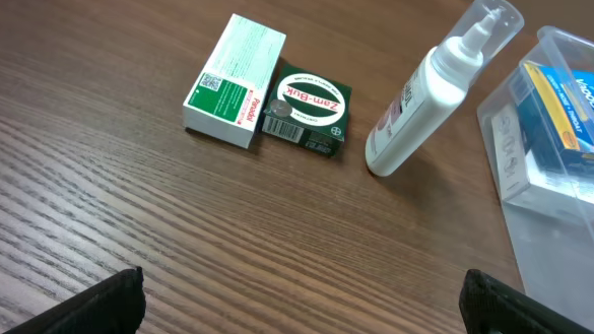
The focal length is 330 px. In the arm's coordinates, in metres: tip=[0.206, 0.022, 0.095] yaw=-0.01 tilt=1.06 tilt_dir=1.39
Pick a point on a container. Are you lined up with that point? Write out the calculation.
Container: pixel (566, 210)
Spot straight below the gripper: (243, 333)
Error right in the picture ≈ 0.213 m
Error up in the picture ≈ 0.081 m
Picture right, in the arm's axes = (cos(yaw), sin(yaw)) = (cos(-0.01), sin(-0.01)) = (1.000, -0.010)
Picture up, in the arm's axes = (-sin(yaw), cos(yaw)) = (0.010, 1.000)
Move = error right * picture right + error up * picture up = 0.213 * (1.000, -0.010) + 0.081 * (0.010, 1.000) = (0.214, 0.079) m
Target = tip + move = (0.206, 0.022) + (0.214, 0.079) = (0.420, 0.101) m
Length of the move = sqrt(0.214^2 + 0.079^2) = 0.228 m
Lined up (within 0.02 m)? 0.228 >= 0.02, so no
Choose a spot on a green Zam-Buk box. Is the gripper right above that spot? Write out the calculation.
Green Zam-Buk box: pixel (307, 109)
Spot straight below the gripper: (243, 333)
Error right in the picture ≈ 0.028 m
Error up in the picture ≈ 0.156 m
Picture right, in the arm's axes = (cos(yaw), sin(yaw)) = (cos(-0.01), sin(-0.01)) = (1.000, -0.010)
Picture up, in the arm's axes = (-sin(yaw), cos(yaw)) = (0.010, 1.000)
Move = error right * picture right + error up * picture up = 0.028 * (1.000, -0.010) + 0.156 * (0.010, 1.000) = (0.030, 0.156) m
Target = tip + move = (0.206, 0.022) + (0.030, 0.156) = (0.236, 0.178) m
Length of the move = sqrt(0.030^2 + 0.156^2) = 0.159 m
Lined up (within 0.02 m)? 0.159 >= 0.02, so no
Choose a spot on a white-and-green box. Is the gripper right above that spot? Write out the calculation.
White-and-green box: pixel (225, 98)
Spot straight below the gripper: (243, 333)
Error right in the picture ≈ -0.032 m
Error up in the picture ≈ 0.148 m
Picture right, in the arm's axes = (cos(yaw), sin(yaw)) = (cos(-0.01), sin(-0.01)) = (1.000, -0.010)
Picture up, in the arm's axes = (-sin(yaw), cos(yaw)) = (0.010, 1.000)
Move = error right * picture right + error up * picture up = -0.032 * (1.000, -0.010) + 0.148 * (0.010, 1.000) = (-0.031, 0.148) m
Target = tip + move = (0.206, 0.022) + (-0.031, 0.148) = (0.175, 0.170) m
Length of the move = sqrt((-0.031)^2 + 0.148^2) = 0.151 m
Lined up (within 0.02 m)? 0.151 >= 0.02, so no
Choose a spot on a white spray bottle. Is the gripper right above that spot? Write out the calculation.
White spray bottle: pixel (436, 89)
Spot straight below the gripper: (243, 333)
Error right in the picture ≈ 0.089 m
Error up in the picture ≈ 0.127 m
Picture right, in the arm's axes = (cos(yaw), sin(yaw)) = (cos(-0.01), sin(-0.01)) = (1.000, -0.010)
Picture up, in the arm's axes = (-sin(yaw), cos(yaw)) = (0.010, 1.000)
Move = error right * picture right + error up * picture up = 0.089 * (1.000, -0.010) + 0.127 * (0.010, 1.000) = (0.090, 0.126) m
Target = tip + move = (0.206, 0.022) + (0.090, 0.126) = (0.296, 0.148) m
Length of the move = sqrt(0.090^2 + 0.126^2) = 0.155 m
Lined up (within 0.02 m)? 0.155 >= 0.02, so no
